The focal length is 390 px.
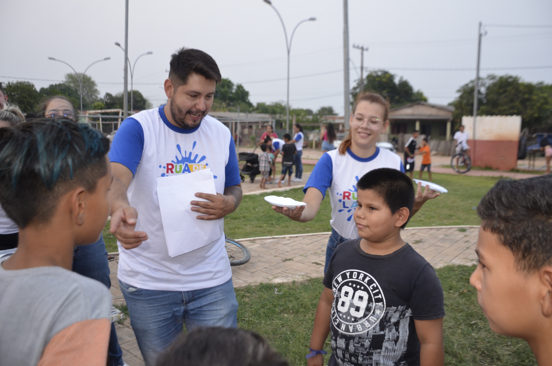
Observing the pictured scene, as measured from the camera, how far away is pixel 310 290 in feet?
15.2

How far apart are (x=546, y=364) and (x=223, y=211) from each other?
5.29 feet

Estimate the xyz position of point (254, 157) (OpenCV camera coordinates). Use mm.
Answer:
(-743, -868, 13484)

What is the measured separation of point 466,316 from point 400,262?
263 centimetres

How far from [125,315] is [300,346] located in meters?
1.91

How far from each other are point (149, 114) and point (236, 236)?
5.04 meters

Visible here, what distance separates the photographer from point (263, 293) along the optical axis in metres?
4.59

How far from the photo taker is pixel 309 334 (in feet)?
12.1

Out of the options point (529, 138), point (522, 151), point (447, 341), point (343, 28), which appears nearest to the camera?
point (447, 341)

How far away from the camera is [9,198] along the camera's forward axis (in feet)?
4.18

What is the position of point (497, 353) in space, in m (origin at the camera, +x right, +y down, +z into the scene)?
(1.95, 1.50, 3.42)

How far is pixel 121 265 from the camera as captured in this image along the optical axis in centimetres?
232

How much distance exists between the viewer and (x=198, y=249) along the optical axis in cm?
230

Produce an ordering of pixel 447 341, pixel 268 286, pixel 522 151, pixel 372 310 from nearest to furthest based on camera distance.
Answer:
pixel 372 310, pixel 447 341, pixel 268 286, pixel 522 151

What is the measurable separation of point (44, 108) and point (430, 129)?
43.6 metres

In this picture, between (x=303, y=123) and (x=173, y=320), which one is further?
(x=303, y=123)

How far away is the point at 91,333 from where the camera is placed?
1122 millimetres

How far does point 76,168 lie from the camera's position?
4.37 ft

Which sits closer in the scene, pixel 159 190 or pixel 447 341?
pixel 159 190

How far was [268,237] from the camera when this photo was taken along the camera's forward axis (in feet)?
23.0

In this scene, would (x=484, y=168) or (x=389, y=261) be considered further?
(x=484, y=168)

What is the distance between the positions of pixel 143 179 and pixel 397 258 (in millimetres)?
1474

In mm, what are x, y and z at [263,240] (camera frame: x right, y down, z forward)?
(-219, 1020, 6832)
